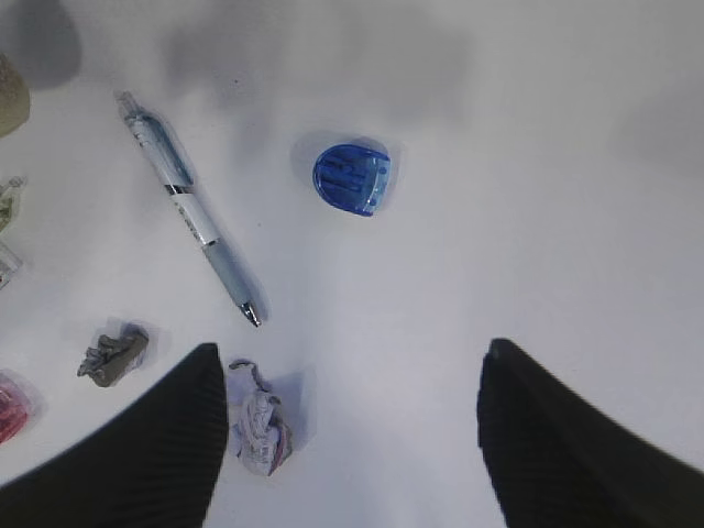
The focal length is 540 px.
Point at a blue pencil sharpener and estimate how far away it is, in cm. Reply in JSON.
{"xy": [353, 179], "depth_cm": 29.7}
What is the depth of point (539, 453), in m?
0.088
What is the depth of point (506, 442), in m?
0.103
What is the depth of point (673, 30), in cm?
29.5
